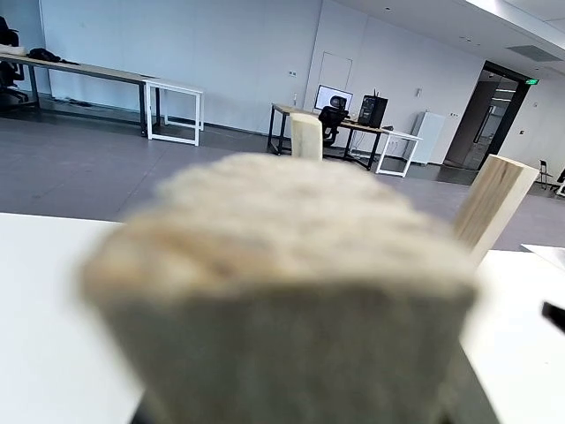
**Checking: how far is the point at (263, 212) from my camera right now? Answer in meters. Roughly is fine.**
0.07 m

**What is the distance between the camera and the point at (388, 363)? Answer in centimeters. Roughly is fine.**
5 cm

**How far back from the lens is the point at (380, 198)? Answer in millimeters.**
84 mm

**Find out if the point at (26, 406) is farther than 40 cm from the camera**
No

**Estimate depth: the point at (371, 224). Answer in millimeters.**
67 mm

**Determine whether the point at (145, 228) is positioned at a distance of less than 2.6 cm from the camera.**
No

